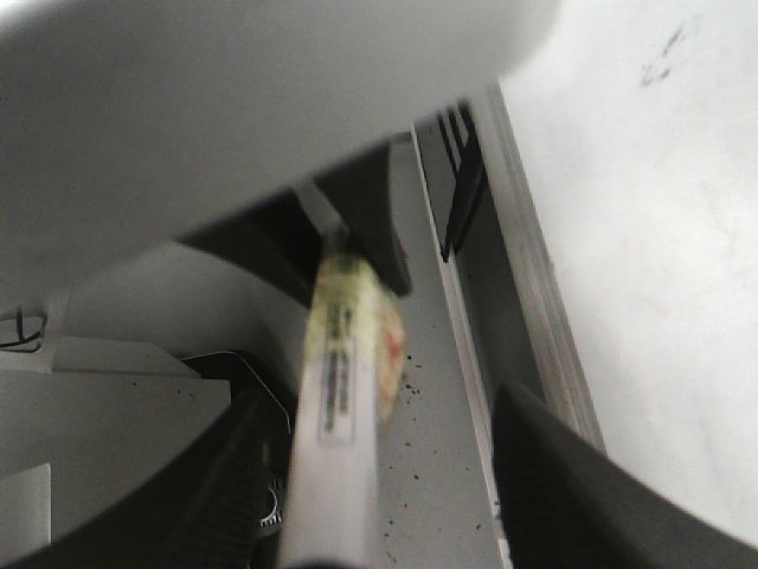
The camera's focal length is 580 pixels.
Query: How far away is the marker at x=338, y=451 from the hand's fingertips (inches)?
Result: approximately 0.8 in
